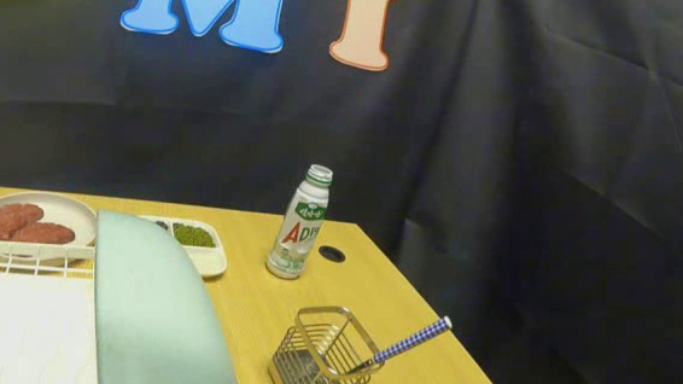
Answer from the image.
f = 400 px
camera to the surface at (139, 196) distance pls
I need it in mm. Approximately 774 millimeters.
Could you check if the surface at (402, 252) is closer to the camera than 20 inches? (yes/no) No.
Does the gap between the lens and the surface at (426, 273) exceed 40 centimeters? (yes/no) Yes.
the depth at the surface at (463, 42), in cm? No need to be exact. Approximately 106 centimeters.
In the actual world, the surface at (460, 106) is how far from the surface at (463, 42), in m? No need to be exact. Approximately 0.23 meters.
